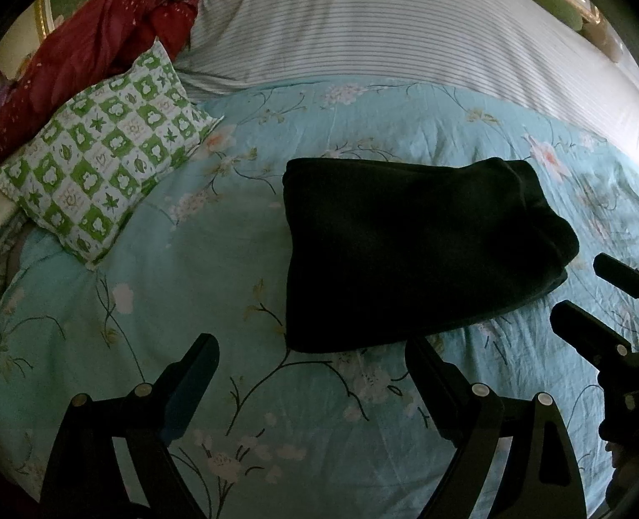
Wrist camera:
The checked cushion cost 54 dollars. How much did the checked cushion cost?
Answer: 54 dollars
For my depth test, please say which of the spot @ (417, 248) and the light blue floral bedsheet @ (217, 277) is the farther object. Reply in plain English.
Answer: The light blue floral bedsheet is more distant.
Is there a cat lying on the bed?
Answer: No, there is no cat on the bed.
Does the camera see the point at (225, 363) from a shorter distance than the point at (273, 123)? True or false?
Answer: True.
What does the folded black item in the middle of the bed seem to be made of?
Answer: Soft fabric
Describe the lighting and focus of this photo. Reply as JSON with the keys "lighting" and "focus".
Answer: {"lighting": "soft and somewhat dim", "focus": "mostly clear"}
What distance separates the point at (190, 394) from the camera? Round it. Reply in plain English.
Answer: It's 8 cm away.
